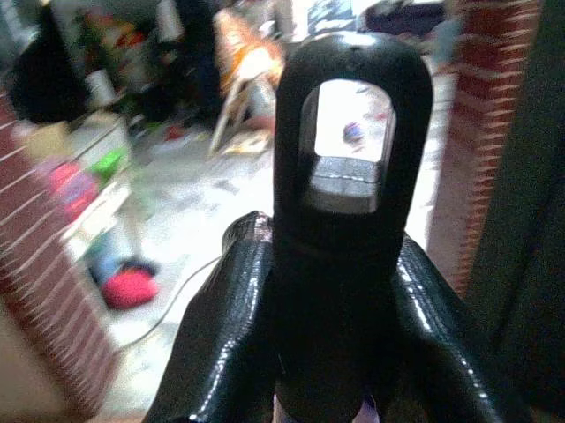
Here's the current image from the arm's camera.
Check whether the distance from the camera to the point at (x=451, y=151) is below 30 cm.
no
From the camera, how far is the point at (x=112, y=214)?
114.9 cm
How far into the scene is the point at (x=489, y=158), counting from the camera?
59.9 cm
Is it the case that the point at (x=413, y=302) is closer to the camera than the point at (x=26, y=264)?
yes
quick q: the point at (x=477, y=179) under 90 cm from the cam?
yes
